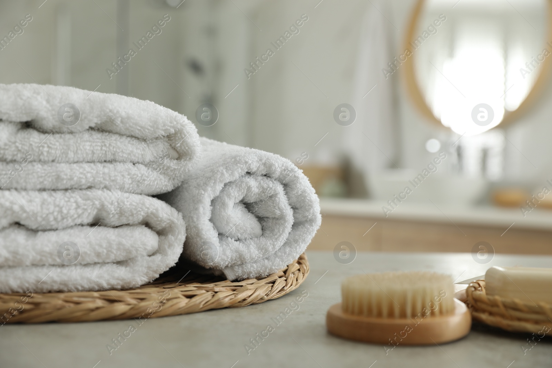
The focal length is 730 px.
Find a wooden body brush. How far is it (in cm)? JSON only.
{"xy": [399, 309], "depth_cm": 50.9}
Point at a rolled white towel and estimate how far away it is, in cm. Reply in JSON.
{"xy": [245, 210], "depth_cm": 66.1}
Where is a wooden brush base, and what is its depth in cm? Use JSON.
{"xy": [401, 328], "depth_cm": 50.3}
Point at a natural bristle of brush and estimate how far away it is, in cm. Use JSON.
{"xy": [398, 295], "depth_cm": 51.2}
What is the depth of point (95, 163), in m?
0.600
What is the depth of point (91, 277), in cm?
58.7
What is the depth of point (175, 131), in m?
0.621
